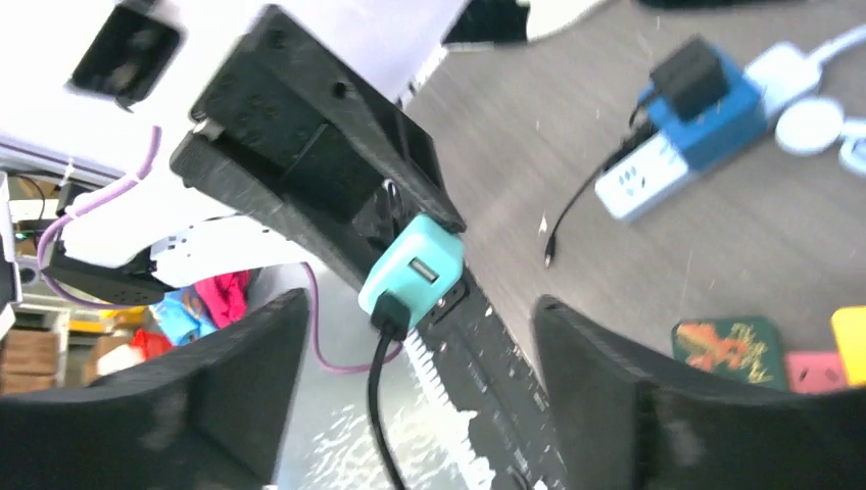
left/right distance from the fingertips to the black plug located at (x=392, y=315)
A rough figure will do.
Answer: left: 1 cm
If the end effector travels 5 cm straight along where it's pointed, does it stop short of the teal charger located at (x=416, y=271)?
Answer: no
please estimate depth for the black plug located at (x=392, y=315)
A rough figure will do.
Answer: 16 cm
